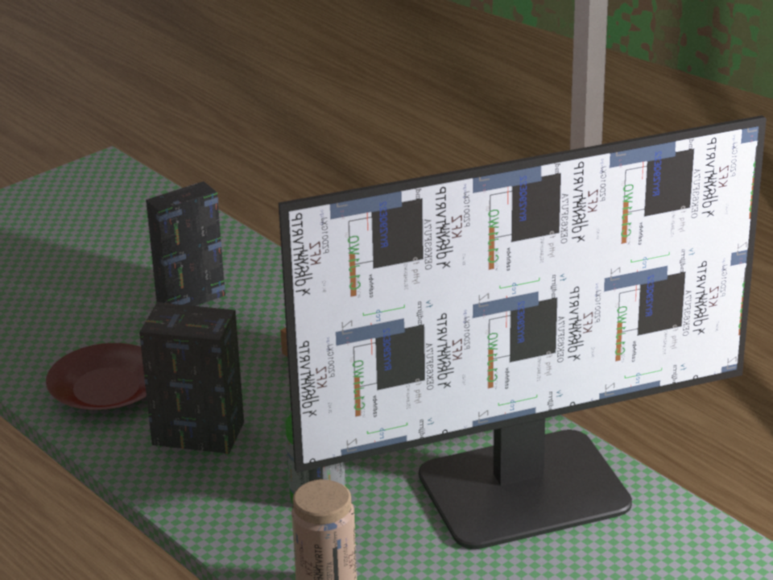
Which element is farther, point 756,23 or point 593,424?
point 756,23

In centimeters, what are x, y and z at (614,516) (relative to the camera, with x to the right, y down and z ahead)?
(26.4, 26.2, 217.5)

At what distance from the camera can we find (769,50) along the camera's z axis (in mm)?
4974

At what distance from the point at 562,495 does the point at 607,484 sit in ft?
0.191

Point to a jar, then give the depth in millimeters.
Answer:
(324, 532), 1987 millimeters

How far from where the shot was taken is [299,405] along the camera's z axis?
6.732 ft

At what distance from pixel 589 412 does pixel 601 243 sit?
180.3 centimetres

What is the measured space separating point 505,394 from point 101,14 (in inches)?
147.22

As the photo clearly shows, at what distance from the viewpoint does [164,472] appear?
2.271m

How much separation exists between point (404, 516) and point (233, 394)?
0.884 ft

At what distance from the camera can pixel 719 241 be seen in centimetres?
212.4

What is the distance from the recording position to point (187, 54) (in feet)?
17.589

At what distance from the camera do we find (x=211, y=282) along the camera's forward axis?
8.482 ft

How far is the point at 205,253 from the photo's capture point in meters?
2.558

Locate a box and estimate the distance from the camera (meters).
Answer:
[192,377], 2.248 meters

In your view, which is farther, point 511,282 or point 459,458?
point 459,458

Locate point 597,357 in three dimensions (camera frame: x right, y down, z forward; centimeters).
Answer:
(24.2, 7.7, 215.3)

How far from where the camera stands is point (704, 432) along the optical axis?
12.380 feet

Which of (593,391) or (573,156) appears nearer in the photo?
(573,156)
